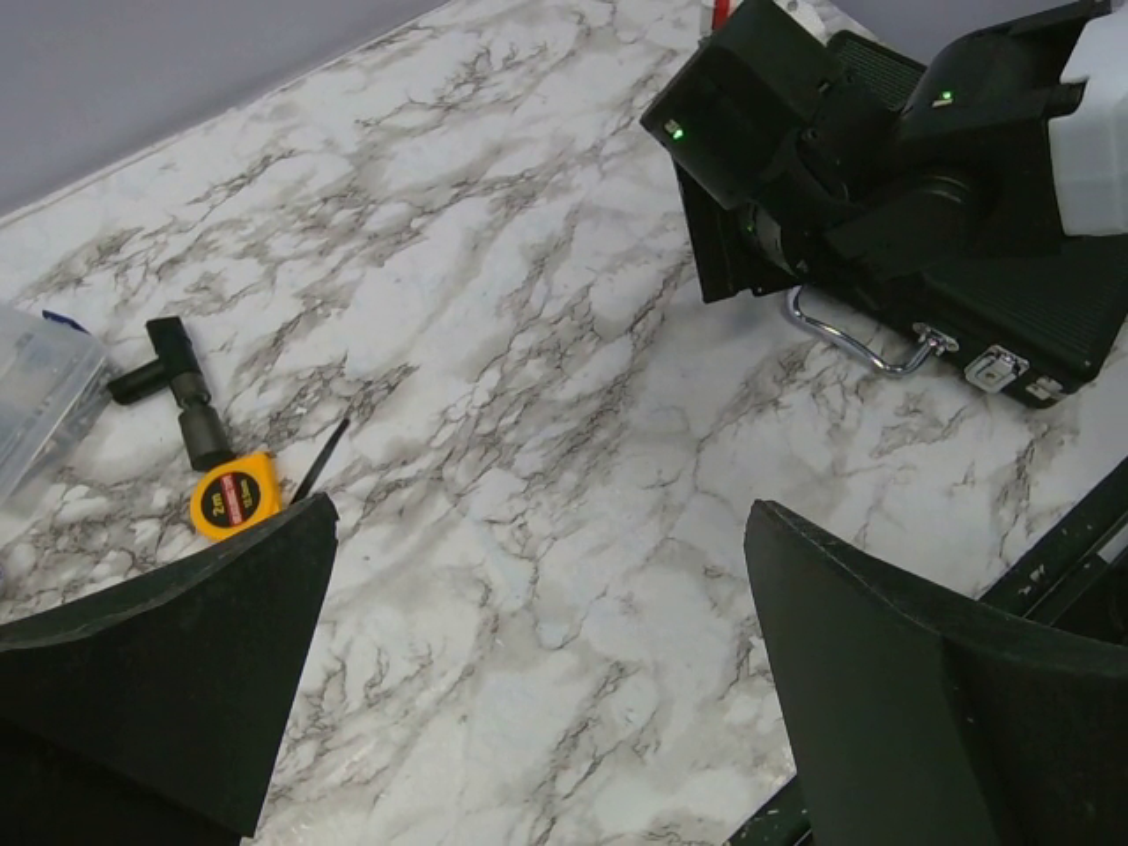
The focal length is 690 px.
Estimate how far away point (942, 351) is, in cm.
50.6
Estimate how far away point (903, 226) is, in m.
0.261
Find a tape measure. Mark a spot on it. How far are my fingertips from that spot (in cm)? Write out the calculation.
Where the fingertips would meet: pixel (539, 518), depth: about 14.9 cm
Tape measure: pixel (237, 494), depth: about 46.3 cm
Forward = object depth - fingertip depth = 46.3 - 14.9 = 31.4 cm
Right of the fingertips: about -21.7 cm
Down from the fingertips: about 2.4 cm
Distance = sqrt(forward^2 + right^2 + down^2) = sqrt(31.4^2 + (-21.7)^2 + 2.4^2) = 38.2 cm
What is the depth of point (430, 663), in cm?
44.0
